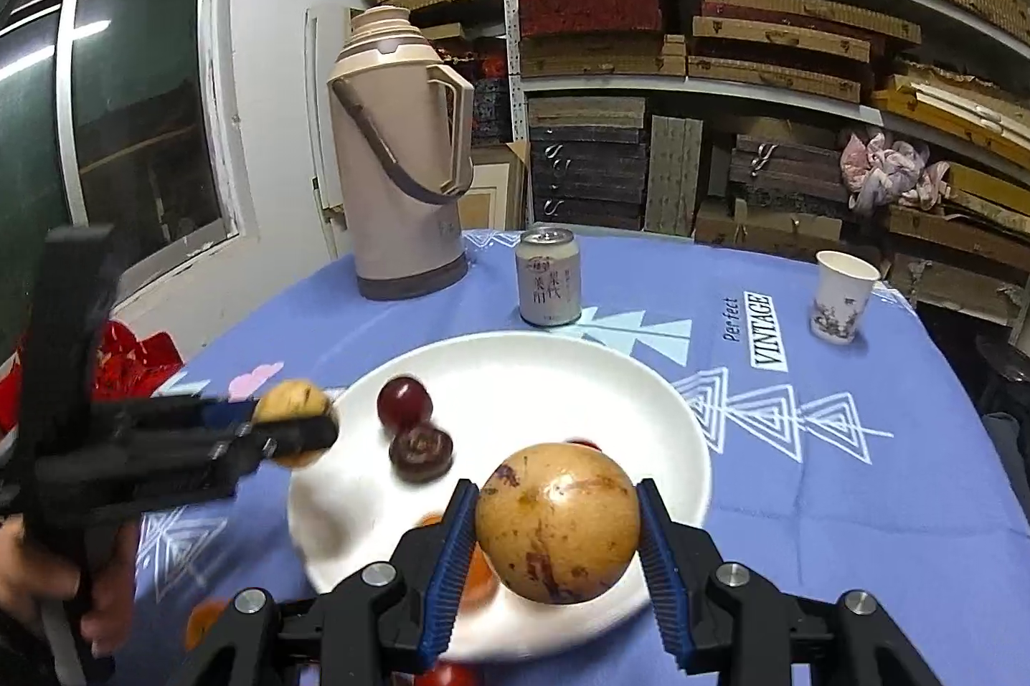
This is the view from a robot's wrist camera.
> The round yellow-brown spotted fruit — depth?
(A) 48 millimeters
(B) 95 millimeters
B
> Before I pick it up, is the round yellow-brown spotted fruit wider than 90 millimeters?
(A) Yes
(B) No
B
